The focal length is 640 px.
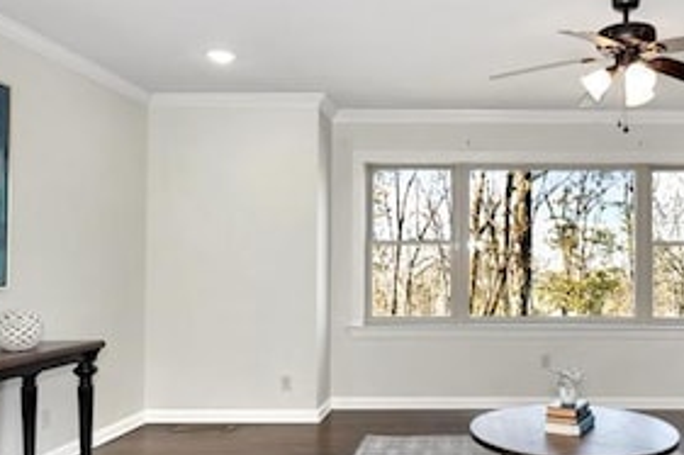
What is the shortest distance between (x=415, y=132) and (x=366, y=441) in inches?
102

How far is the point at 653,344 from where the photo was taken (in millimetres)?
4843

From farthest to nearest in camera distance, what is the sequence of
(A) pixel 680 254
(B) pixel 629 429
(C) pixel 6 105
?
(A) pixel 680 254 > (C) pixel 6 105 > (B) pixel 629 429

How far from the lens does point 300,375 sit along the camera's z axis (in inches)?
199

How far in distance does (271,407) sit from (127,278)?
54.5 inches

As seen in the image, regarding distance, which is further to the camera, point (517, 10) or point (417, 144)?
point (417, 144)

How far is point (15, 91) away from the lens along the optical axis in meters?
4.21

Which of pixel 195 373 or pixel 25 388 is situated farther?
pixel 195 373

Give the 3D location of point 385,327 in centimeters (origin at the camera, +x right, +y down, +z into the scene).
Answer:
(41, 85, 543)

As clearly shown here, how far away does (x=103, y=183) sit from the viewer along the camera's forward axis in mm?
4912

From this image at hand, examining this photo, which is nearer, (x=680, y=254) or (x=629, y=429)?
(x=629, y=429)

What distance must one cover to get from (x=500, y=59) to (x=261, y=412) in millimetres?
3123

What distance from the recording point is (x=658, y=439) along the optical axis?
2424mm

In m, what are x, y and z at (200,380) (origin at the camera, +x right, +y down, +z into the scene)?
(-0.99, 1.19, 5.23)

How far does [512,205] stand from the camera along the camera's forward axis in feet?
17.6

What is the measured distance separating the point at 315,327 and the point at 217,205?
118 centimetres

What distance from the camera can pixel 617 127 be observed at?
507 cm

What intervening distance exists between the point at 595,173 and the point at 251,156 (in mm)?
2788

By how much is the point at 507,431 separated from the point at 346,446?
1784 mm

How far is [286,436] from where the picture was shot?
15.1 ft

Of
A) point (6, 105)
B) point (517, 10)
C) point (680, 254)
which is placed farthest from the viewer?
point (680, 254)

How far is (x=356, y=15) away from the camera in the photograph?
356 cm

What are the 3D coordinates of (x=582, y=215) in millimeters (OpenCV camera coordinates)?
(2087, -112, 5220)
